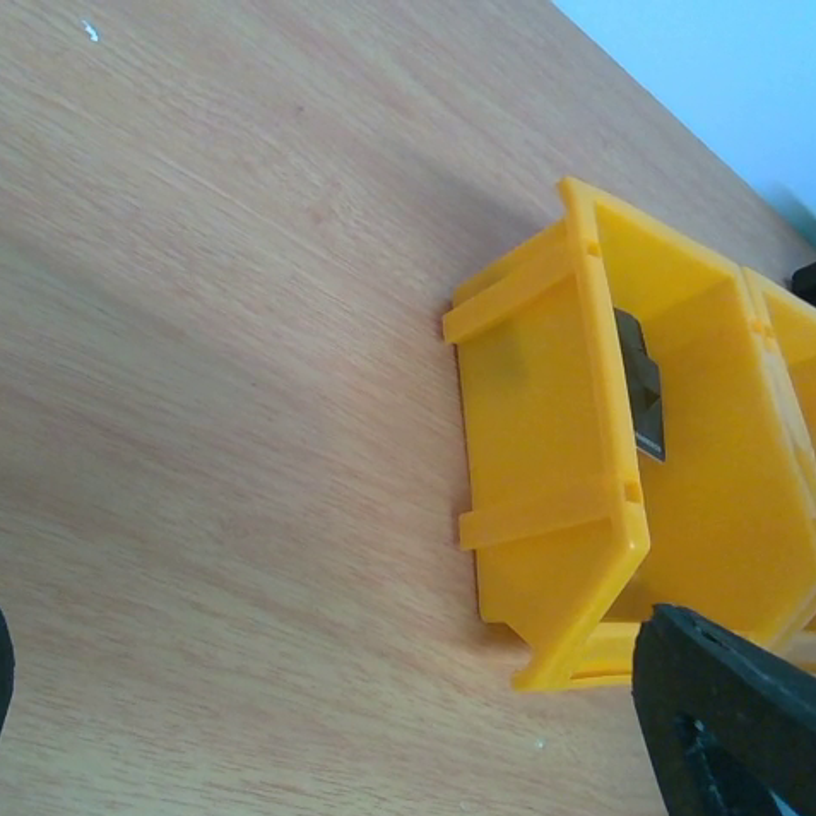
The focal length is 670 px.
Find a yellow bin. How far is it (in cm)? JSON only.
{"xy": [587, 531], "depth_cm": 20.8}
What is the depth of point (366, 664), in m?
0.221
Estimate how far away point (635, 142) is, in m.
0.482
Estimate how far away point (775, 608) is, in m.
0.253
